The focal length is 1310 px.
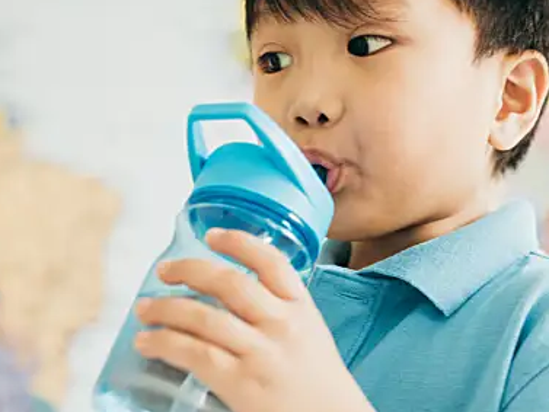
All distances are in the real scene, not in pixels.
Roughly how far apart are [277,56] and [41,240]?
103 cm

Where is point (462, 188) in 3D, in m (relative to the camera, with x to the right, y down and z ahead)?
(0.10, -0.01, 0.72)

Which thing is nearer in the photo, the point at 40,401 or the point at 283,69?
the point at 283,69

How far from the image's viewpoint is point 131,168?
1700 mm

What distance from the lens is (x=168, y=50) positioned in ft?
5.64

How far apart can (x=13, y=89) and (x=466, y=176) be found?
1.06 meters

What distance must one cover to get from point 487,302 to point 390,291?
58mm

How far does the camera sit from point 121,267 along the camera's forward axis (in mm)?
1694

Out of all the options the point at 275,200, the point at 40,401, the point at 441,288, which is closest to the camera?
the point at 275,200

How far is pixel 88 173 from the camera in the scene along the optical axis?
1.69 metres

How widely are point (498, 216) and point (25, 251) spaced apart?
3.52 feet

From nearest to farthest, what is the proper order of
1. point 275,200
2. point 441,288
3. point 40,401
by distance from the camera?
point 275,200 < point 441,288 < point 40,401

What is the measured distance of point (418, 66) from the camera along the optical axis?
69 centimetres

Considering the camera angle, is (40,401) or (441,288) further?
(40,401)

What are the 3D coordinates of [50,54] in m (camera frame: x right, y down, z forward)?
(-0.29, -0.19, 1.70)

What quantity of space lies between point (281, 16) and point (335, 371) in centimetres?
27

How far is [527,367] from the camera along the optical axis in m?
0.60

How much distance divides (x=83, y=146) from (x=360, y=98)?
106cm

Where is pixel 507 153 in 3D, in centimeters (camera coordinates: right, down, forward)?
(15, -3, 84)

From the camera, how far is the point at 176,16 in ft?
5.66

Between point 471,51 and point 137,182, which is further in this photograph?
point 137,182

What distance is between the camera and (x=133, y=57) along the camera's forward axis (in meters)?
1.71

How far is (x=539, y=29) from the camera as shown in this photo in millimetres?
788
